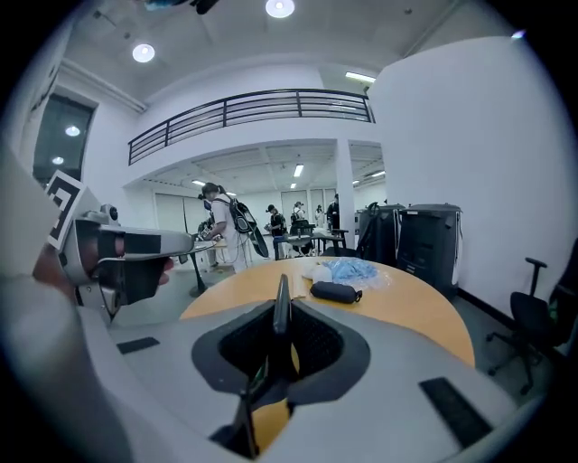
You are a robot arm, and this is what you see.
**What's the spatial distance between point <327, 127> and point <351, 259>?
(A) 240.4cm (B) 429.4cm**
A

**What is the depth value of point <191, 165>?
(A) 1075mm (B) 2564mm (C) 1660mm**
B

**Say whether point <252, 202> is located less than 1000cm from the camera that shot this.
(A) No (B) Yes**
B

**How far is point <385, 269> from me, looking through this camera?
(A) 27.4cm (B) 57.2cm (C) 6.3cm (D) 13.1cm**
B

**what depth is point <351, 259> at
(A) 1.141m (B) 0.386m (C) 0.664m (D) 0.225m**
C

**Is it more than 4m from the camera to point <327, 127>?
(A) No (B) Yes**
A

